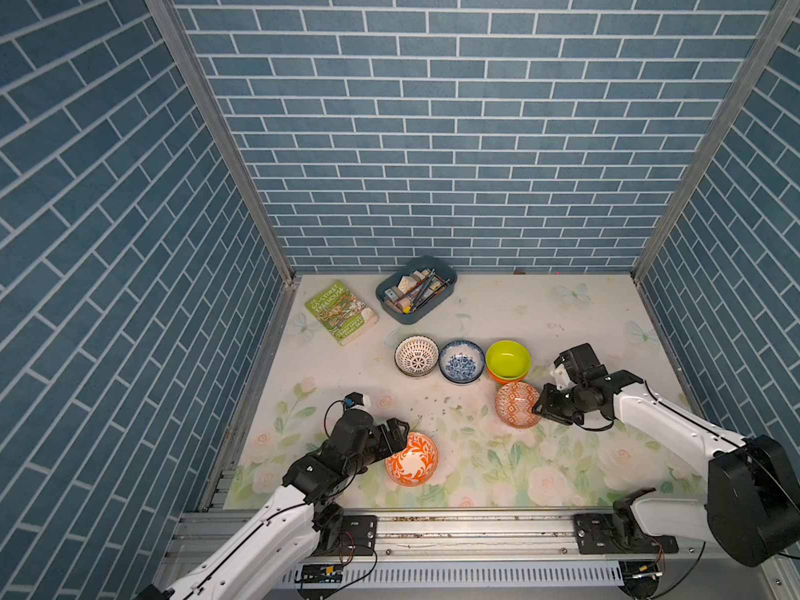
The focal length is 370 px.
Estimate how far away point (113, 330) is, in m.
0.615
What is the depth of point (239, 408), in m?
0.977
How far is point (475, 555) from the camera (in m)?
0.739
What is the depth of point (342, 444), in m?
0.628
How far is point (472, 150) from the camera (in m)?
0.940
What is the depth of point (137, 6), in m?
0.689
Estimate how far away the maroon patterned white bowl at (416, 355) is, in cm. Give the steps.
Endpoints: (394, 355), (439, 355)
Real size: about 11.9 cm
Apparent size = 439 - 394 = 45 px
Distance from the camera = focal length * real size / apparent size = 370 * 11.9 / 45 = 97.8 cm
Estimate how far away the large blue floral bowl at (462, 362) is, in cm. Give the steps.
Endpoints: (462, 339), (462, 384)
Real size: about 11.6 cm
Apparent size = 384 - 339 = 45 px
Distance from the camera = focal length * real size / apparent size = 370 * 11.6 / 45 = 95.4 cm
